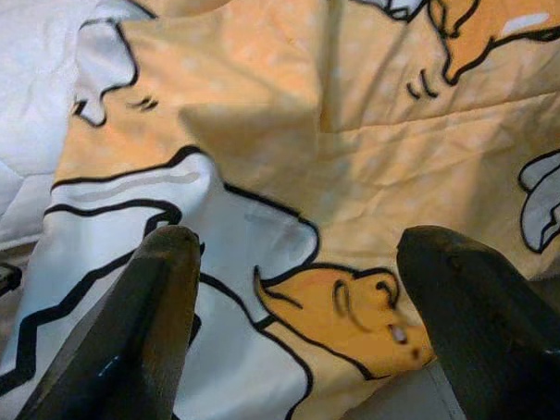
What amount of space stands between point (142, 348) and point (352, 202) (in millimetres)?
274

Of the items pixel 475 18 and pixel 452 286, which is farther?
pixel 475 18

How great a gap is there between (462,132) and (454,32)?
0.264 feet

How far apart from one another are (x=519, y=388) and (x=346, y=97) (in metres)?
0.27

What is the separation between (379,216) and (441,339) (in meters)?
0.25

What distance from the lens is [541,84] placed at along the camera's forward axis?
0.32 metres

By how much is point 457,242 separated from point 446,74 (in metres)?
0.27

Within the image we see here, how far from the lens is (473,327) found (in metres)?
0.07

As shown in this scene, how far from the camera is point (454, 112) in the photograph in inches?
12.41

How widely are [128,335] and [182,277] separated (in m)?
0.02

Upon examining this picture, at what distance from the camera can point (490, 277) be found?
70mm

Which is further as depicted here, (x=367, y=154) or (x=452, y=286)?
(x=367, y=154)

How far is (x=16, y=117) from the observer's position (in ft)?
1.27

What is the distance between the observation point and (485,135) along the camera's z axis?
32.7 cm

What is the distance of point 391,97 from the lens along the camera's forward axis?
306 mm

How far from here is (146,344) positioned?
6.2 cm

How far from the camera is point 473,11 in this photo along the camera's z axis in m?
0.30

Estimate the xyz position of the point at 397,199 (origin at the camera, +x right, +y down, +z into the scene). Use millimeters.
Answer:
(102, -9, 330)

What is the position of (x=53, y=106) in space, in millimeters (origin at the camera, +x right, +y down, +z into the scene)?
(-235, -107, 383)

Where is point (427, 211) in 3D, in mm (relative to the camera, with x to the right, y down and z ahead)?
(130, 1, 335)

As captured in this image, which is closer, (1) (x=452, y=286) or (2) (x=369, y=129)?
(1) (x=452, y=286)
